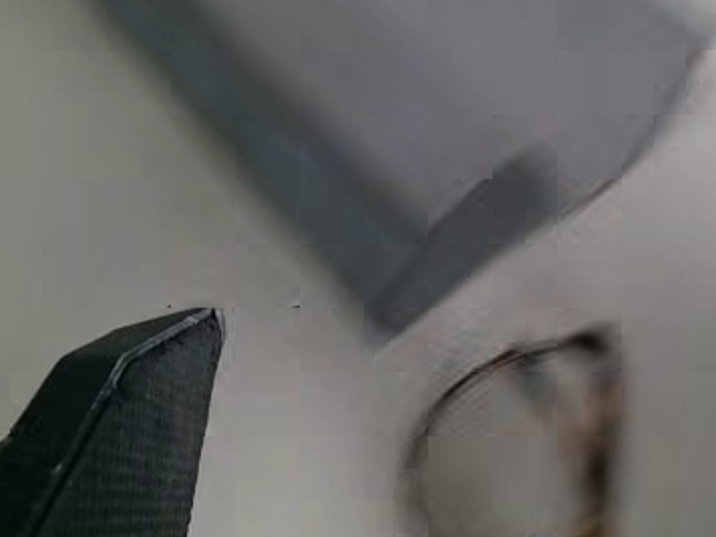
> Find the distance between the surface at (538,503) and the surface at (308,266). I need it in mm. No need to be exact. Spell it out.
Eighty-one millimetres.
> Would the surface at (69,445) be farther from the viewpoint than the surface at (596,188)? Answer yes or no.
No.
> Okay, how far behind the surface at (614,427) does the surface at (308,266) sit in mm? No need to be exact. Spell it out.
Thirty-three millimetres.
> Seen from the camera, which is farther off, the surface at (473,256) or the surface at (538,503)?
The surface at (473,256).
> Depth to the surface at (165,336), please. I need it in mm. No need to be exact. Spell it out.
Eighty-five millimetres.
> Estimate how far the surface at (596,188) lies from the surface at (165,336) in the physical scene. I need it in mm. No need to be exact. Spell it out.
One hundred fifty-five millimetres.
